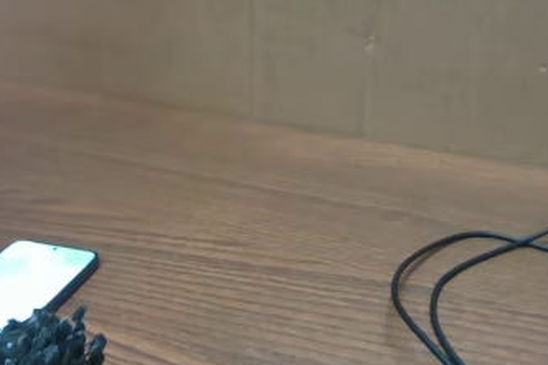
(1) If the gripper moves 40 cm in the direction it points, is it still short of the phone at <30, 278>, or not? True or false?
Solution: False.
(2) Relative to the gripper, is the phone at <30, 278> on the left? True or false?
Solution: True.
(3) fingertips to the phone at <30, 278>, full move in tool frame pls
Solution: Left 22.5 cm; down 17.3 cm; forward 23.4 cm.
